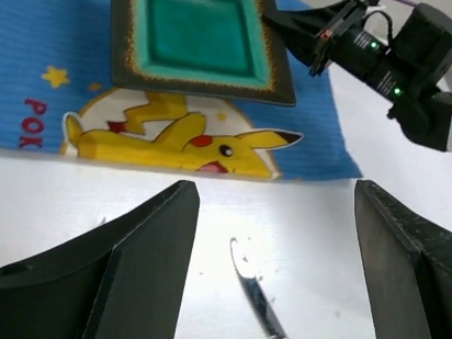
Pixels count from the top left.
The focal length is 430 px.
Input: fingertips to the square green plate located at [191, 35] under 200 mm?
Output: No.
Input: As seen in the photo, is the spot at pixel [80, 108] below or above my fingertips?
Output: Above.
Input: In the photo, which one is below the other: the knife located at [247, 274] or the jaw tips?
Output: The knife located at [247, 274].
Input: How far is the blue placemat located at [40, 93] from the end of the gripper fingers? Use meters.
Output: 0.392 m.
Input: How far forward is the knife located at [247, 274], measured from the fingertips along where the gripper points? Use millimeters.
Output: 102 mm.
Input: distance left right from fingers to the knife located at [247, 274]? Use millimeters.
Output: Left: 41 mm.
